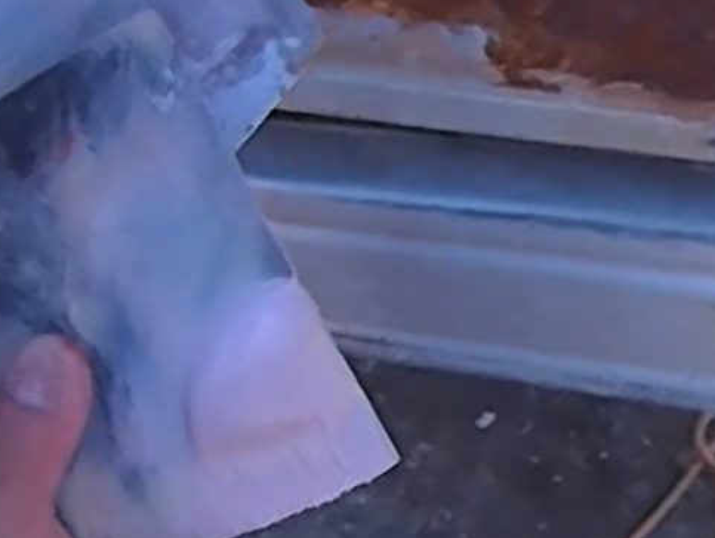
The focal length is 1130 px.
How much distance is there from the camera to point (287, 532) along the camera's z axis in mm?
1212

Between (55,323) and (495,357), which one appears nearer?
(55,323)

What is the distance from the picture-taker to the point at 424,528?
47.82 inches

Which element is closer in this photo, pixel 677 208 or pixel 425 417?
pixel 677 208

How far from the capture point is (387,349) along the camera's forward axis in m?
0.497

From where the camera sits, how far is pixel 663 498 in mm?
1263

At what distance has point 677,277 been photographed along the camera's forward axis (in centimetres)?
42.8

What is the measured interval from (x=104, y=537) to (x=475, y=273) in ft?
0.675

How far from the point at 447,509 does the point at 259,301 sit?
991 mm

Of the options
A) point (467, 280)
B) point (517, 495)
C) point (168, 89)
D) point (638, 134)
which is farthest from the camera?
point (517, 495)

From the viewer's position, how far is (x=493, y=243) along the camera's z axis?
0.445 meters

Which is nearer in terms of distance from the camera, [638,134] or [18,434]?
[18,434]

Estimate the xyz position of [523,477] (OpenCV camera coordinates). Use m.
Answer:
(0.187, 0.235, 1.276)

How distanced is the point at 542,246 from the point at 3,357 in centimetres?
22.9

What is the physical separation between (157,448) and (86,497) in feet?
0.080

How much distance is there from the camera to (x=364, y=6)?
1.260 ft

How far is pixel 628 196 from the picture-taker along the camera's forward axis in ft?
1.407

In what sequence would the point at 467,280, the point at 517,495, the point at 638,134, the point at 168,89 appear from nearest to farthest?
the point at 168,89, the point at 638,134, the point at 467,280, the point at 517,495

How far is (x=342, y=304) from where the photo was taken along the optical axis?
0.488 meters

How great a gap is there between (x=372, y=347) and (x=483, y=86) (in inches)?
5.78

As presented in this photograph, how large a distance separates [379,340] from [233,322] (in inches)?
8.49

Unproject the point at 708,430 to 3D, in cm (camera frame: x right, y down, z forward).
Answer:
(39.9, 18.3, 128.8)

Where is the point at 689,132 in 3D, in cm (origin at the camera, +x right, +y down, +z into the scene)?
(11.4, -4.7, 38.7)
